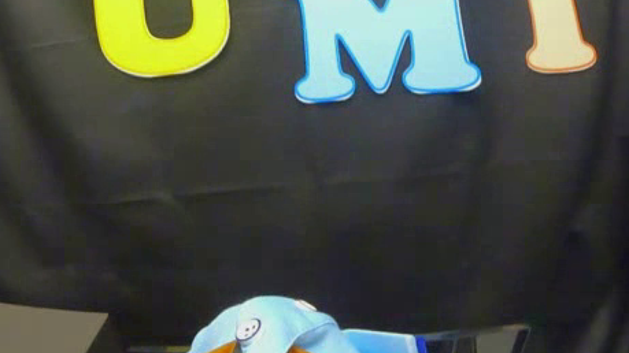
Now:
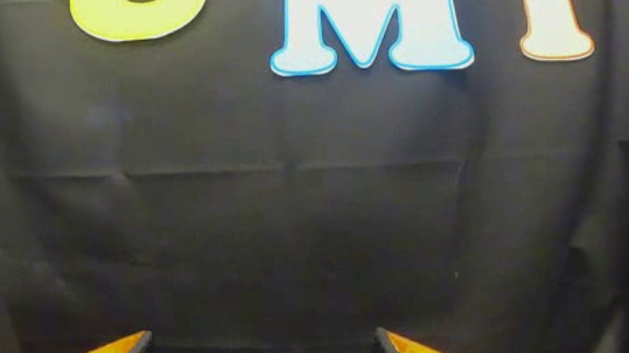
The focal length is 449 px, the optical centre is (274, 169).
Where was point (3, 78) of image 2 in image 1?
[48, 118]
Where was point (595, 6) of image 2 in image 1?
[601, 9]
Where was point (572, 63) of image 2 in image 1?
[575, 73]
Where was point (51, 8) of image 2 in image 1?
[82, 48]
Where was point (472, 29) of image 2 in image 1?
[480, 49]
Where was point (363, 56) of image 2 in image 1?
[380, 83]
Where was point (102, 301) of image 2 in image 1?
[163, 300]
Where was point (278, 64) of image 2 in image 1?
[302, 92]
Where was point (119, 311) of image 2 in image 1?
[180, 307]
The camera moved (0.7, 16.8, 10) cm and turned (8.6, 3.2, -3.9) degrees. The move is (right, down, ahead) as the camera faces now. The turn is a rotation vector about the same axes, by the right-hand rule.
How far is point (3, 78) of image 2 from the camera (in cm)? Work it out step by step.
Same point in image 1: (48, 118)
Lens distortion: too large to triangulate
Estimated depth ≈ 72.6 cm
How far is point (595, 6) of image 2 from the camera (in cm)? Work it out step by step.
Same point in image 1: (601, 9)
Lens distortion: too large to triangulate
Estimated depth ≈ 68.1 cm
